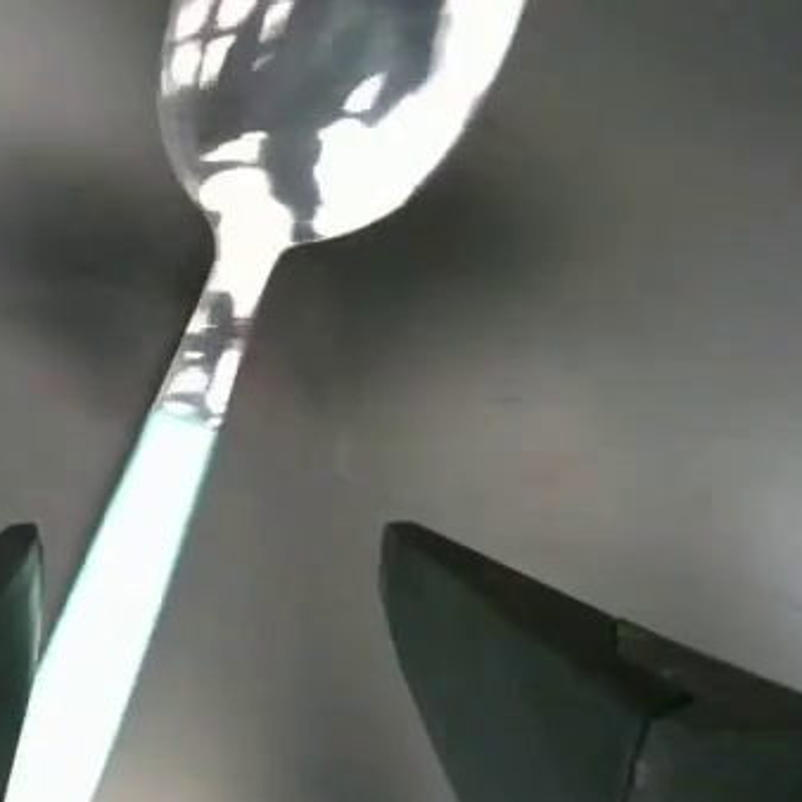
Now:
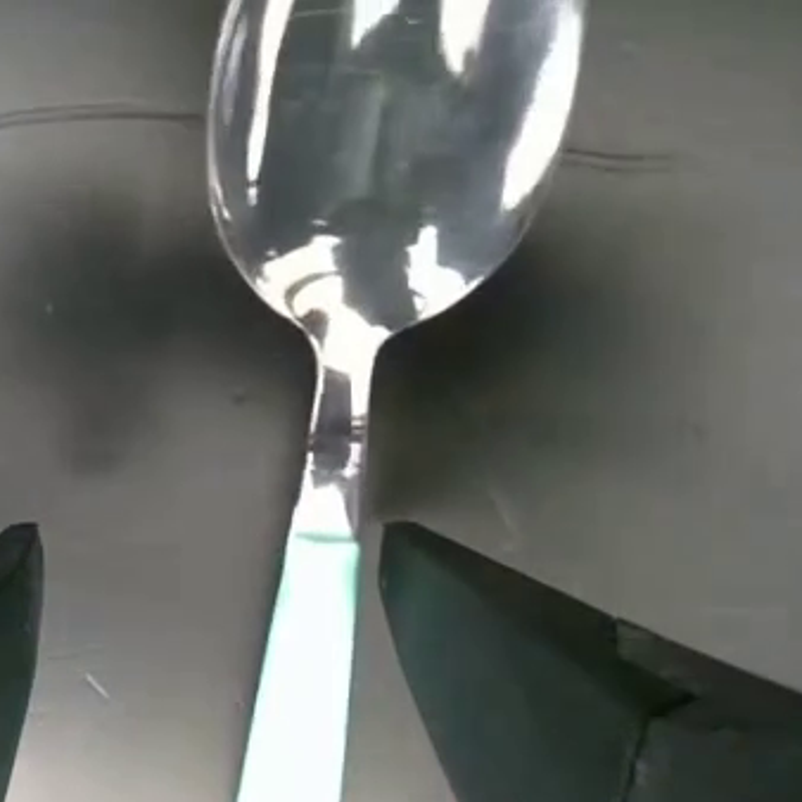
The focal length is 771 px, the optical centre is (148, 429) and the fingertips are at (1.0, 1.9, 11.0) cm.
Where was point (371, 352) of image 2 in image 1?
[273, 257]
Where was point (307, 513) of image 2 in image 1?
[174, 393]
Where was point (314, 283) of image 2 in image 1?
[233, 171]
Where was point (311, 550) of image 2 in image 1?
[170, 429]
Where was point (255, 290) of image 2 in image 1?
[179, 179]
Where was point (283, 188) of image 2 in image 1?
[229, 91]
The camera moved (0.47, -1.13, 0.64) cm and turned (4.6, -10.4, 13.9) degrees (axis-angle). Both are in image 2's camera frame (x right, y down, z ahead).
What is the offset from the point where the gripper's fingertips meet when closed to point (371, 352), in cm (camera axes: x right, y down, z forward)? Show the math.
Same point in image 1: (273, 257)
Lens distortion: small
Without the rotation = (273, 257) rotated by (-4.6, 10.4, -13.9) degrees = (378, 272)
Parallax in y = 272 - 352 = -80 px
Pixels from centre = 272 - 429 = -157 px
Depth = (focal length * move down - pixels from centre * move ahead) / parallax = (771 * (-1.13) - (-157) * 0.64) / (-80) = (-871.23 - (-100.48)) / (-80) = -770.75 / (-80) = 9.6 cm
Right of the camera = (x - centre x) * depth / focal length = (371 - 148) * 9.6 / 771 = 2.8 cm
Down from the camera = (y - centre y) * depth / focal length = (352 - 429) * 9.6 / 771 = -1.0 cm
Offset = (right, down, depth) - fingertips = (2.8, -1.0, 9.6) - (1.0, 1.9, 11.0) = (1.8, -2.9, -1.4) cm
Between the fingers? no
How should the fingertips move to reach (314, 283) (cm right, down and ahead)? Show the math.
Same point in image 1: (233, 171)
Lens distortion: small
Without the rotation = (233, 171) rotated by (-4.6, 10.4, -13.9) degrees = (315, 202)
Parallax in y = 202 - 283 = -81 px
Pixels from centre = 202 - 429 = -227 px
Depth = (focal length * move down - pixels from centre * move ahead) / parallax = (771 * (-1.13) - (-227) * 0.64) / (-81) = (-871.23 - (-145.28)) / (-81) = -725.95 / (-81) = 9.0 cm
Right of the camera = (x - centre x) * depth / focal length = (314 - 148) * 9.0 / 771 = 1.9 cm
Down from the camera = (y - centre y) * depth / focal length = (283 - 429) * 9.0 / 771 = -1.7 cm
Offset = (right, down, depth) - fingertips = (1.9, -1.7, 9.0) - (1.0, 1.9, 11.0) = (0.9, -3.6, -2.0) cm
Between the fingers? no
